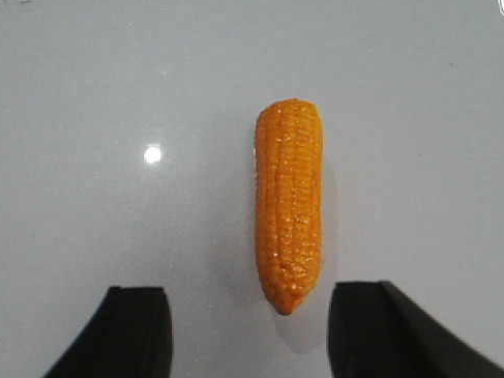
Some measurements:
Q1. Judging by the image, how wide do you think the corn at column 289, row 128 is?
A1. Close to 1.5 in.

